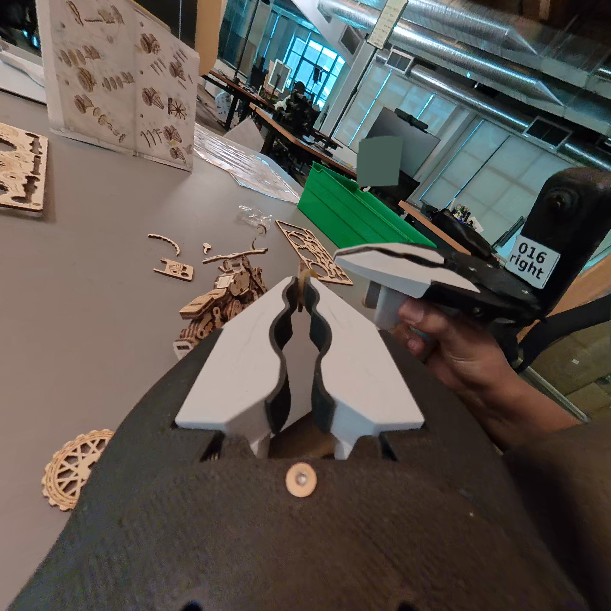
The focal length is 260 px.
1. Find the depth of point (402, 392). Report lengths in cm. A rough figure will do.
Its depth is about 7 cm.
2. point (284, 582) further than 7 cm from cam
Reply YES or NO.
NO
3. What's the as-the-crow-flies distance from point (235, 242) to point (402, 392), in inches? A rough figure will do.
Around 13 in.
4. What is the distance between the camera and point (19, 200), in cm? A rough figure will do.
The depth is 21 cm.
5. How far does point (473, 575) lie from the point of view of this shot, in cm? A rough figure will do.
That's 4 cm.
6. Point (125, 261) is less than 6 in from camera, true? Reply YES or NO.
NO
